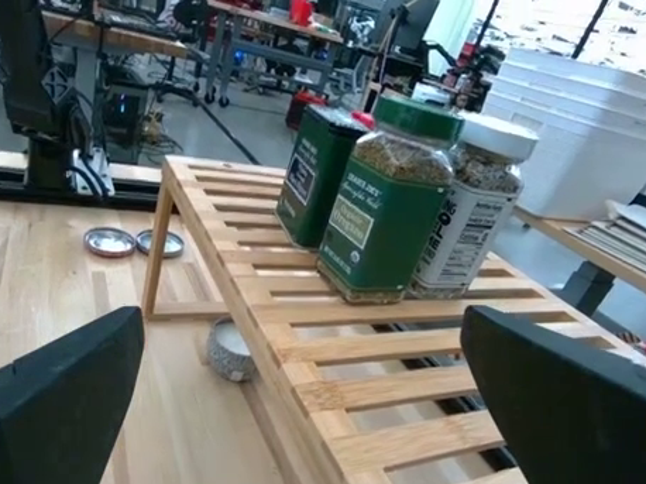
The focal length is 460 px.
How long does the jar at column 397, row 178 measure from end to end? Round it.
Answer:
Roughly 4 inches.
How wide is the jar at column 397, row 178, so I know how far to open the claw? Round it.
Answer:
Roughly 2 inches.
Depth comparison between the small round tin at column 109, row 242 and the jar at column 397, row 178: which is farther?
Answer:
The small round tin.
